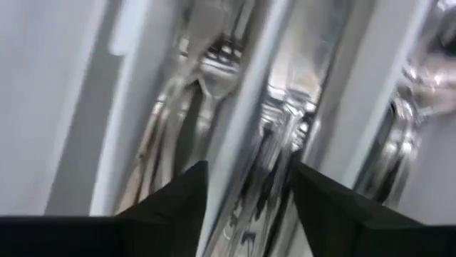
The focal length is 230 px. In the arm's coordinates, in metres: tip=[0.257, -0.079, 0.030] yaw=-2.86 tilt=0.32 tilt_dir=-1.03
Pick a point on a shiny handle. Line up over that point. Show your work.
Shiny handle: pixel (269, 151)
Where the gripper would land: (250, 160)
Error right in the picture ~ 0.011 m
Error up in the picture ~ 0.005 m
Picture right, in the arm's axes = (cos(yaw), sin(yaw)) = (cos(-2.86), sin(-2.86)) = (-0.961, -0.278)
Picture up, in the arm's axes = (-sin(yaw), cos(yaw)) = (0.278, -0.961)
Move = error right * picture right + error up * picture up = 0.011 * (-0.961, -0.278) + 0.005 * (0.278, -0.961) = (-0.009, -0.008) m
Target = tip + move = (0.257, -0.079) + (-0.009, -0.008) = (0.248, -0.087) m
Length of the move = sqrt((-0.009)**2 + (-0.008)**2) = 0.012 m
Already lined up (within 0.02 m)? 0.012 < 0.02, so yes
